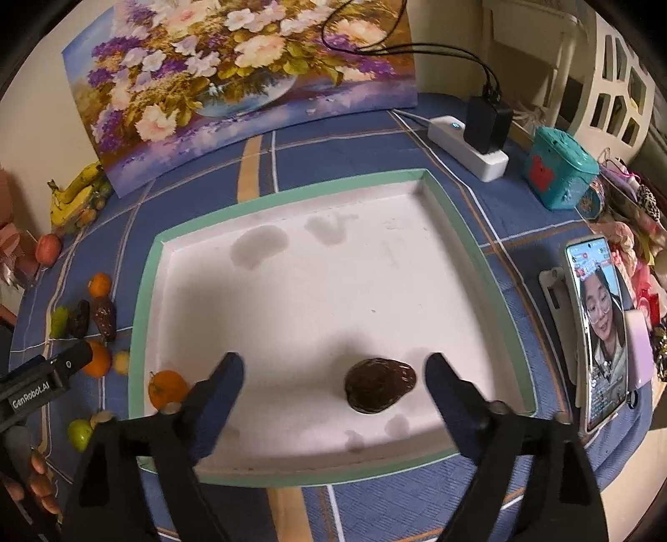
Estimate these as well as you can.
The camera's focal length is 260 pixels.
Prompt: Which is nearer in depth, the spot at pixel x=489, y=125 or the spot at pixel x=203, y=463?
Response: spot at pixel x=203, y=463

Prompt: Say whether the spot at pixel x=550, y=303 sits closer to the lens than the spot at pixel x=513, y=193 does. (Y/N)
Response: Y

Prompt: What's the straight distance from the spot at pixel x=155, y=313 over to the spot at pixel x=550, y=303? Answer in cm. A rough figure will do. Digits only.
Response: 37

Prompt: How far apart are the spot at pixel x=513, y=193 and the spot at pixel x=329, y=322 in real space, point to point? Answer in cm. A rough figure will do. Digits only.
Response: 26

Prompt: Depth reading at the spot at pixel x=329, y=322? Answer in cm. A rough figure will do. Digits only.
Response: 19

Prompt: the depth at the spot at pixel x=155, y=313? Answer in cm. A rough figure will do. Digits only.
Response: 21

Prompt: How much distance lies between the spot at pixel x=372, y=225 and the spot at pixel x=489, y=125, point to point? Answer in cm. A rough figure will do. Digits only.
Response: 18

